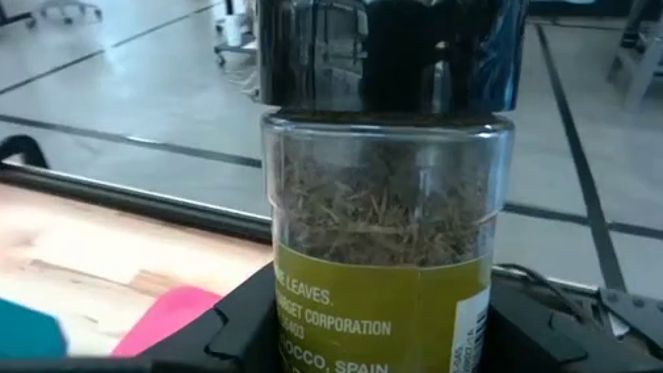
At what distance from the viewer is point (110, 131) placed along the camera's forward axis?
103.94 inches

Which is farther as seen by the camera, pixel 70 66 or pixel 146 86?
pixel 70 66

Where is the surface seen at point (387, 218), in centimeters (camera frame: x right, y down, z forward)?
(0.8, 0.5, 6.1)

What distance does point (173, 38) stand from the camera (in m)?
4.172

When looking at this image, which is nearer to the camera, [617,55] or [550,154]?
[550,154]

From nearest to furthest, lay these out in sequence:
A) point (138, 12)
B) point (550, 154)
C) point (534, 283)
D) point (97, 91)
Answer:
point (534, 283), point (550, 154), point (97, 91), point (138, 12)

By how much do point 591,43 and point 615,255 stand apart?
3065 millimetres

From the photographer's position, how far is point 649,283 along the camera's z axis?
1552 mm

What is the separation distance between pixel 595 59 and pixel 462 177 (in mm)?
4322

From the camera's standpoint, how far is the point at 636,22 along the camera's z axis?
2955 mm

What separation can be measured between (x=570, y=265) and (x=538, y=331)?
71.57 inches

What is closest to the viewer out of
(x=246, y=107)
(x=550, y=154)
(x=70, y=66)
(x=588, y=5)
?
(x=550, y=154)

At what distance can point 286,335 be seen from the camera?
0.074 metres

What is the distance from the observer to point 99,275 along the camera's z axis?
1.381ft

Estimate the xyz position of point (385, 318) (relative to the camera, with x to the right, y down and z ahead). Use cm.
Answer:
(0.8, 2.0, 6.3)

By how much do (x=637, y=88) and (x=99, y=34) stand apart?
462.1 centimetres

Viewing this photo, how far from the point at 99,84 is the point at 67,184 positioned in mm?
3181

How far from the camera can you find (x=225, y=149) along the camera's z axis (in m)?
2.444

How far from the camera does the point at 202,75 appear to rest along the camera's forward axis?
3389mm

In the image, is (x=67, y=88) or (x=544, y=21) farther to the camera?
(x=544, y=21)

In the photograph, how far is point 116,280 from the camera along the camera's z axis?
0.416 meters

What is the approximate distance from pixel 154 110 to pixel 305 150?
3108 mm

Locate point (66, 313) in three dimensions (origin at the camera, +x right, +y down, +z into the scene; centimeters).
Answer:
(-24.1, 11.5, 38.2)
